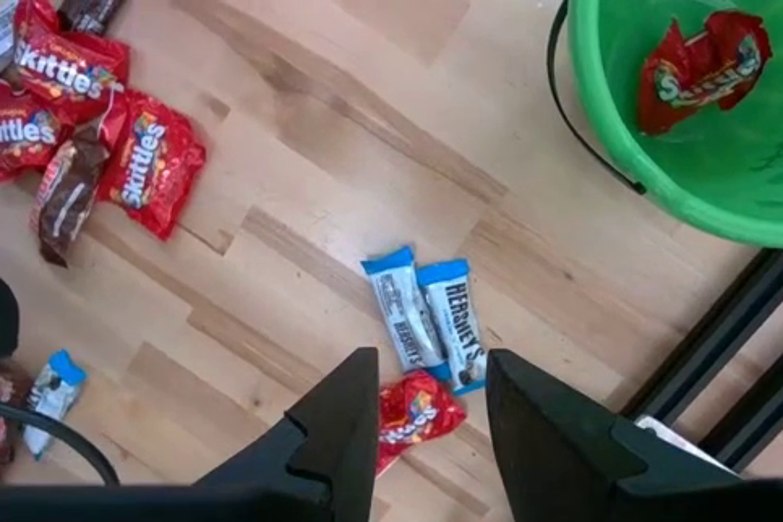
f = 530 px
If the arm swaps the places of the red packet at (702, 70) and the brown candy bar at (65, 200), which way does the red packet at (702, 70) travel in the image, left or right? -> Left
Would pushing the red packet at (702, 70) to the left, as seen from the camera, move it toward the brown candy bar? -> Yes
